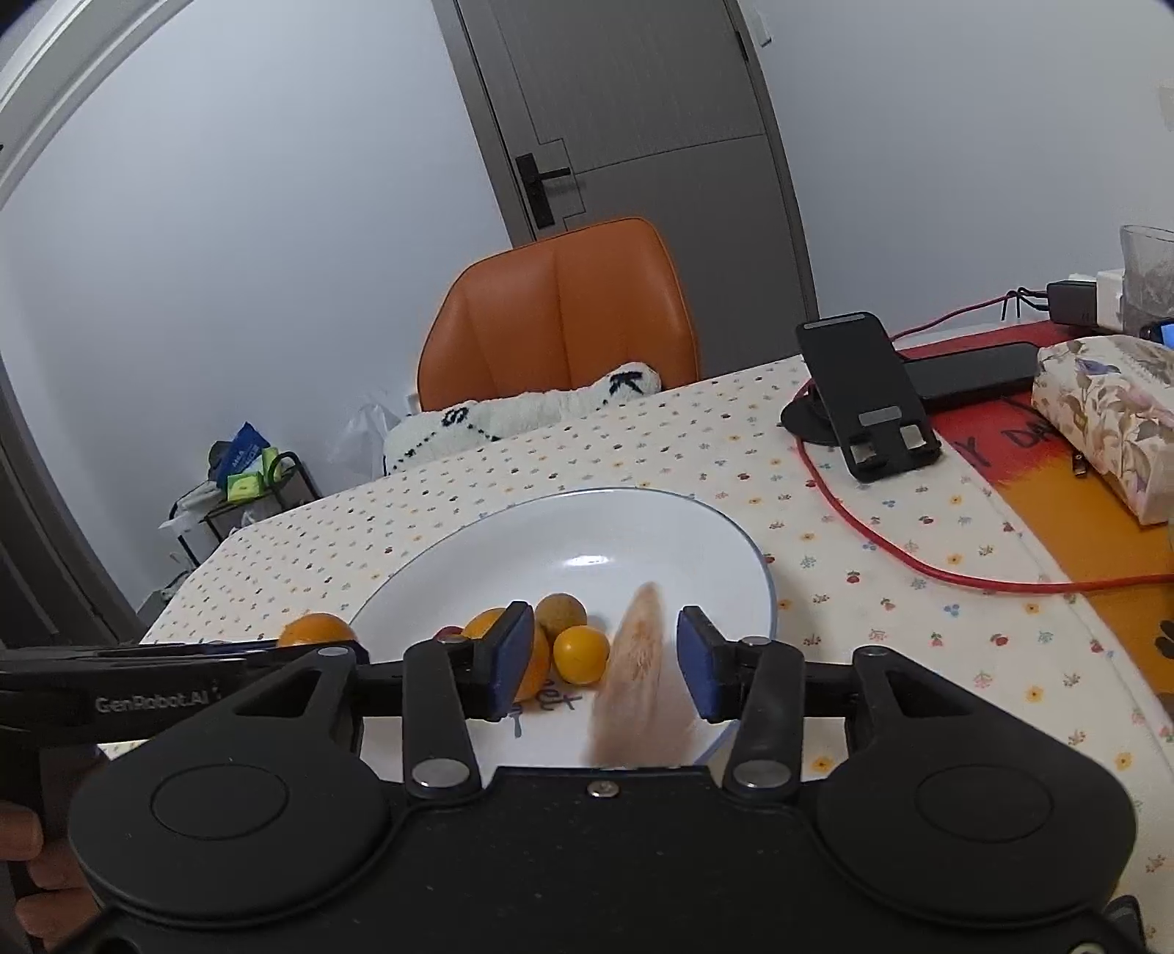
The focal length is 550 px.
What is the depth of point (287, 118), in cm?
126.6
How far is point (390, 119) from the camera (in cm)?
132.4
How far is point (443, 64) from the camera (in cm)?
125.0
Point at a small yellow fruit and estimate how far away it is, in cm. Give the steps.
Location: (580, 647)
Edge pixels: (581, 625), (581, 685)
Apparent size = 685 − 625 = 60 px
True size ≈ 2.5 cm
Distance from the camera = focal length × true size / apparent size = 550 × 2.5 / 60 = 22.9 cm
